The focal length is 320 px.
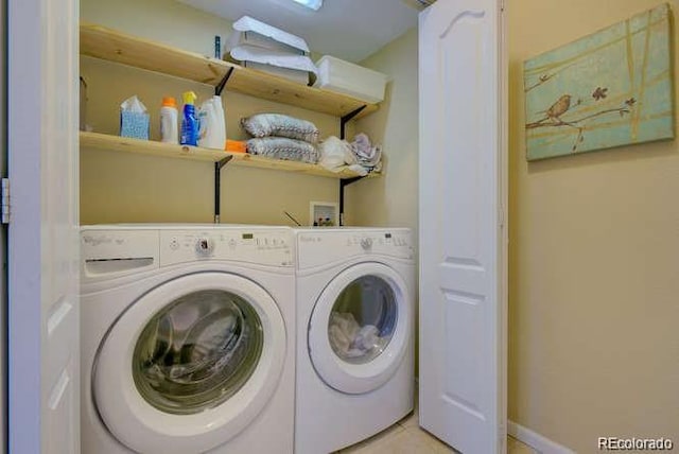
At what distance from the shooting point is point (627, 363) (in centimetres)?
113

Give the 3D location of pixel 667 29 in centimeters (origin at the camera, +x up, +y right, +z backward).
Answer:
(63, 105, -102)

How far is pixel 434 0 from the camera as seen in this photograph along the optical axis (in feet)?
4.85

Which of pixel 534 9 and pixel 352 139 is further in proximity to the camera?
pixel 352 139

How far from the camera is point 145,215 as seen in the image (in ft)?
5.37

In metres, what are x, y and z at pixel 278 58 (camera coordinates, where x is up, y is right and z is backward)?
(0.87, -0.32, -1.66)

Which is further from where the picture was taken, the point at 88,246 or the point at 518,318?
the point at 518,318

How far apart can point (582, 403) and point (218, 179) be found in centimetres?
200

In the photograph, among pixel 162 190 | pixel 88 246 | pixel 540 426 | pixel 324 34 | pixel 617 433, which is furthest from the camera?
pixel 324 34

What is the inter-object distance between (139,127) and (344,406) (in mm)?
1483

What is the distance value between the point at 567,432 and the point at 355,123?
2.08 m

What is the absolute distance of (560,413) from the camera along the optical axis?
1307 millimetres

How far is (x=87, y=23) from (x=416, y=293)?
196 centimetres

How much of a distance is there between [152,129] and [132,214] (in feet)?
1.47

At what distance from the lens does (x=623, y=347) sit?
3.75 feet

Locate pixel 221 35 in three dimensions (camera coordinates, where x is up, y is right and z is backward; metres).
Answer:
(1.11, -0.68, -1.84)

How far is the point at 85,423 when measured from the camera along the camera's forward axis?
88 centimetres

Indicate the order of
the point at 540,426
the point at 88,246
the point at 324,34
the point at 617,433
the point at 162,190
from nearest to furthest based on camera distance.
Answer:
the point at 88,246 → the point at 617,433 → the point at 540,426 → the point at 162,190 → the point at 324,34

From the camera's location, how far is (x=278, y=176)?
204 cm

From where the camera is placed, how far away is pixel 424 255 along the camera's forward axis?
1521mm

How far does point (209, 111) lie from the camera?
1532mm

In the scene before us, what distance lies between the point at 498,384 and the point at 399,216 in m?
1.08
